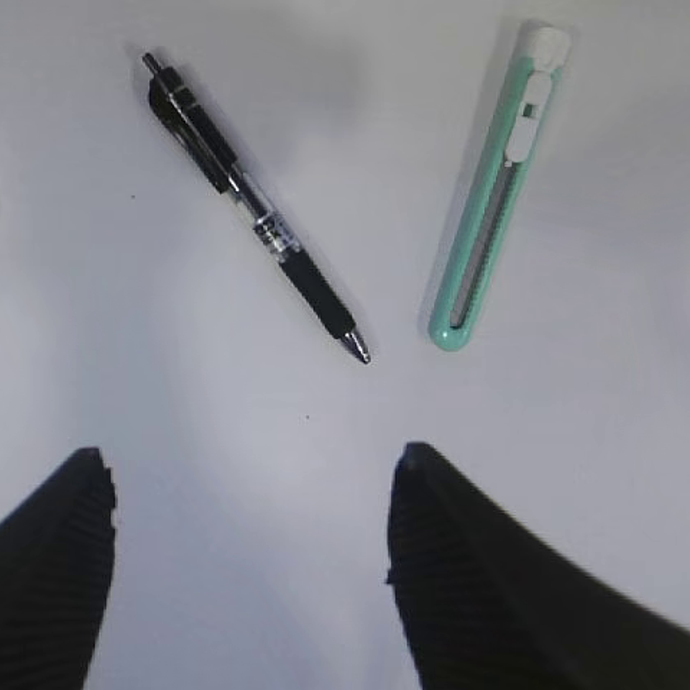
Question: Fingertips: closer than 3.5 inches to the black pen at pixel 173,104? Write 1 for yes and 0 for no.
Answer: 0

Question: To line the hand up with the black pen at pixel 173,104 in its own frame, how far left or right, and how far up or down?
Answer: 1.0 inches to the left, 1.4 inches up

